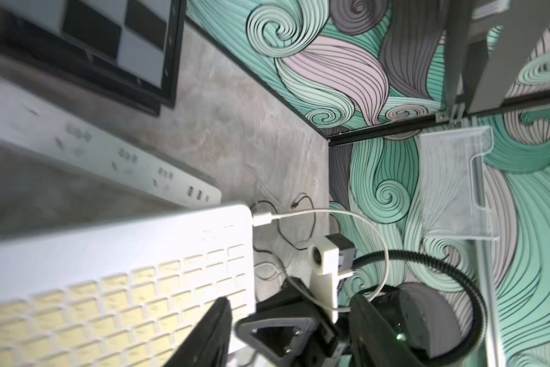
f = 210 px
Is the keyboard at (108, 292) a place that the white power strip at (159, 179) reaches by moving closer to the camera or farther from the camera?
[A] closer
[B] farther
A
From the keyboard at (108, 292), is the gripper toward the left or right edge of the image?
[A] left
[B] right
B
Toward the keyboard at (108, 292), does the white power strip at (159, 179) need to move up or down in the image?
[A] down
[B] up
A
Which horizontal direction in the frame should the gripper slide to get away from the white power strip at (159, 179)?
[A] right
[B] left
A
